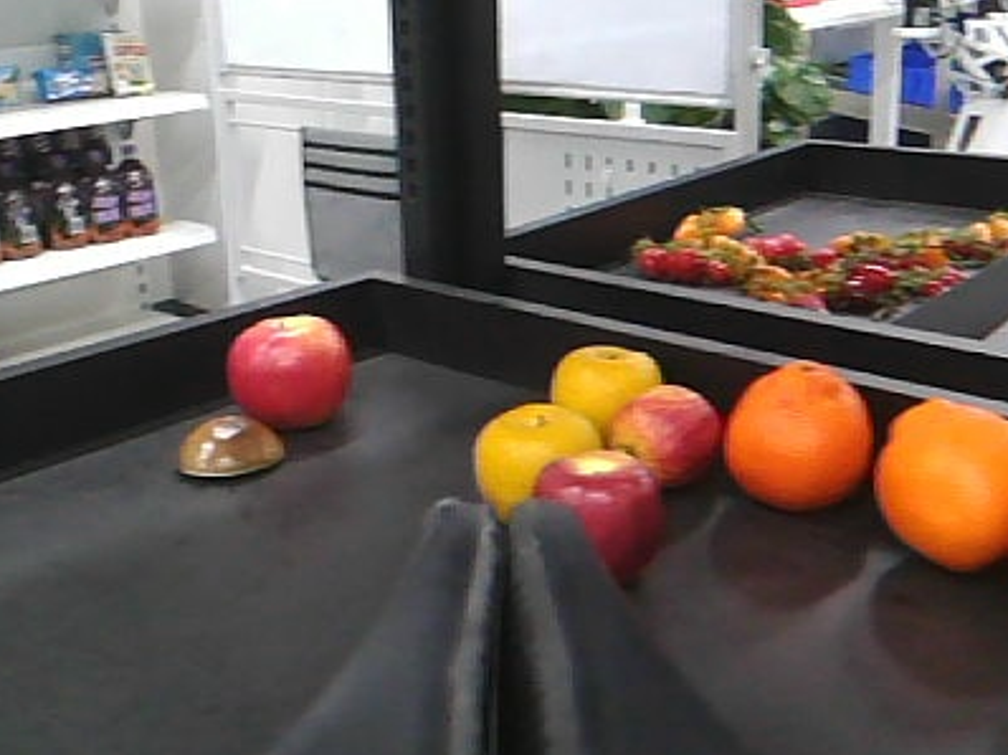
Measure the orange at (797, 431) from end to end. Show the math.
True size ≈ 9.2 cm
Opposite edges: (797, 363), (797, 510)
Size in pixels = 510 - 363 = 147 px
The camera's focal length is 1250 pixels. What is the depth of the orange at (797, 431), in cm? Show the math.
Distance from the camera = focal length × true size / size in pixels = 1250 × 9.2 / 147 = 78.2 cm
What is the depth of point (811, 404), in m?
0.781
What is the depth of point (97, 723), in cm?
61.0
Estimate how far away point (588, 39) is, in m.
1.806
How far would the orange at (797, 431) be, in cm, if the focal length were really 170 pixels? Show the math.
Distance from the camera = focal length × true size / size in pixels = 170 × 9.2 / 147 = 10.6 cm
